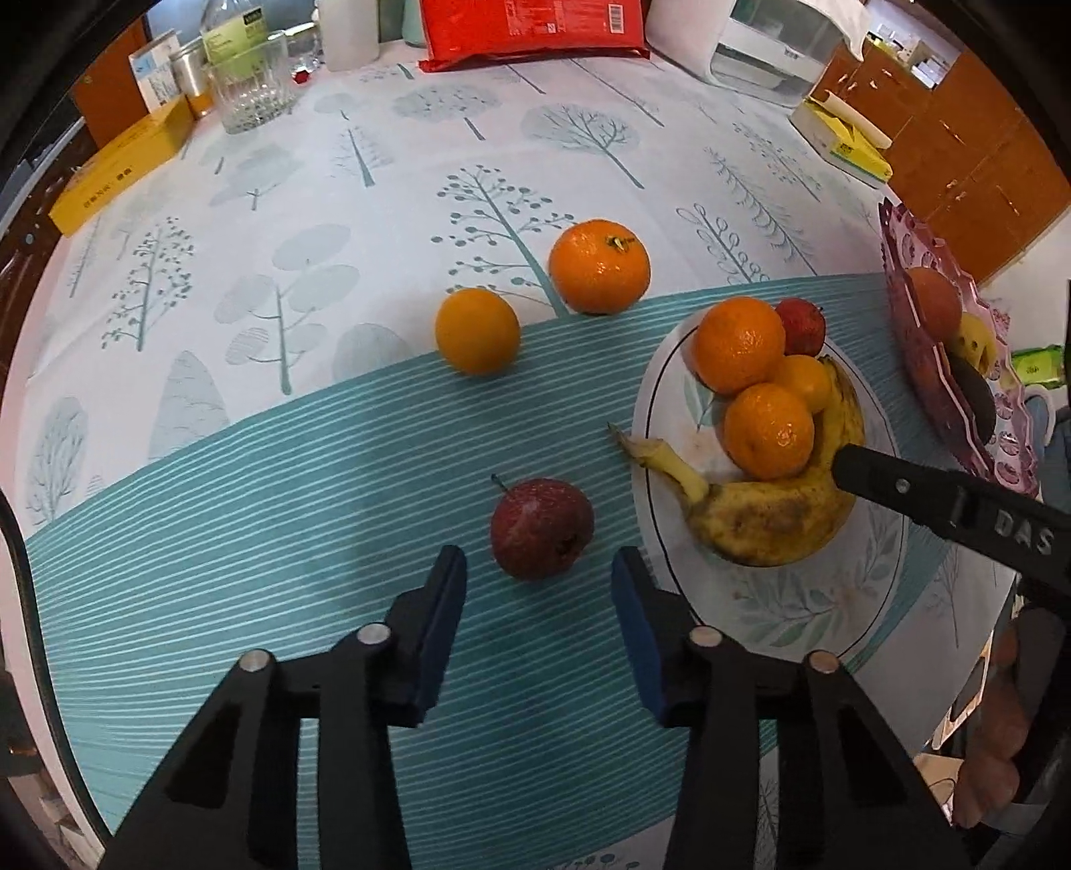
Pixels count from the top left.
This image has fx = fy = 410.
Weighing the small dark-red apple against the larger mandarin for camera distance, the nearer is the small dark-red apple.
